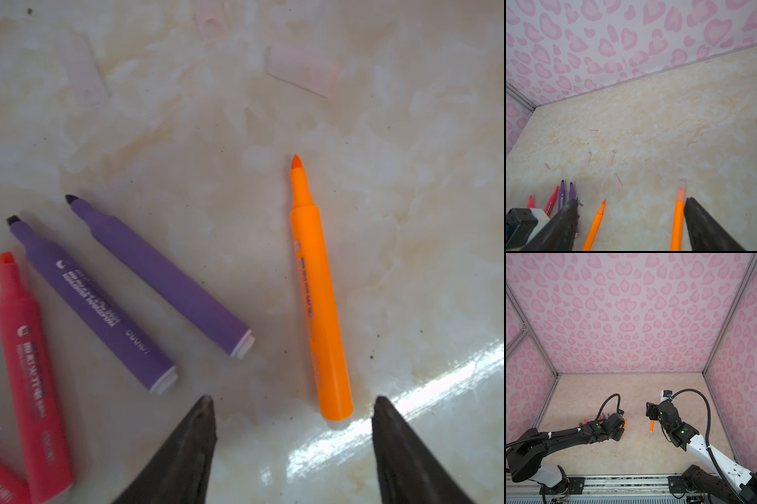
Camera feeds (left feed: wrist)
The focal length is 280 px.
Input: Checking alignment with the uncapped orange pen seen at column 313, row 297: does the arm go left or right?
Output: Right.
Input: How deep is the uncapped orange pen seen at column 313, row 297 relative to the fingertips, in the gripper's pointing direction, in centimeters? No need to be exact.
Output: 5 centimeters.
